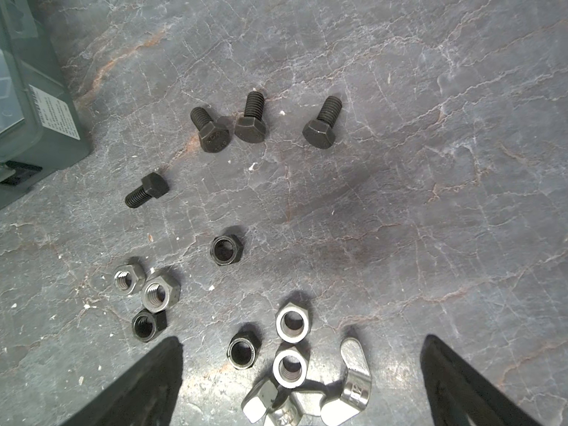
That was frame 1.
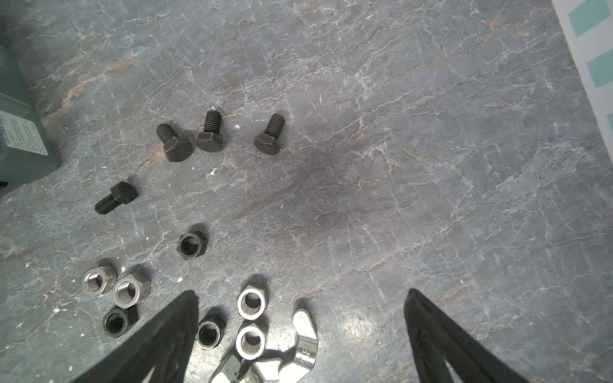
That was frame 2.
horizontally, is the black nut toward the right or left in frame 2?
left
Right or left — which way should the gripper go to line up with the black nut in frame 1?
left
